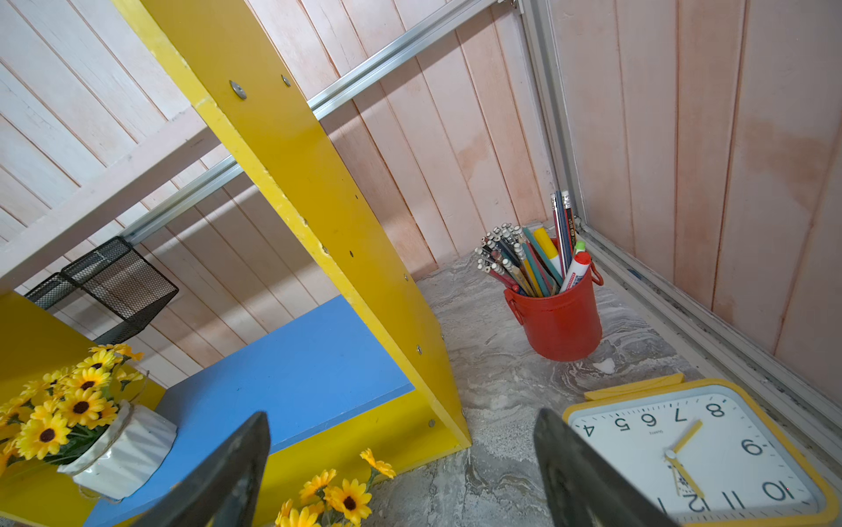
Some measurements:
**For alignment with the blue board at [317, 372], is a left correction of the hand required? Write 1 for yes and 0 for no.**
1

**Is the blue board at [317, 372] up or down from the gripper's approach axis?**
It's down in the gripper's frame.

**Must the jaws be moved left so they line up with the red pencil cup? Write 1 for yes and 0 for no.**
0

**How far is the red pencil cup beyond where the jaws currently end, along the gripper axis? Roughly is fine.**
21 cm in the pointing direction.

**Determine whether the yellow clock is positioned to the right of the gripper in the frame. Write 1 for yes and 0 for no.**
1

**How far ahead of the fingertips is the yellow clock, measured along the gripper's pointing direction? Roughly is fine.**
Something like 10 cm.

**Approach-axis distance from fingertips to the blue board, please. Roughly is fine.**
It's 22 cm.

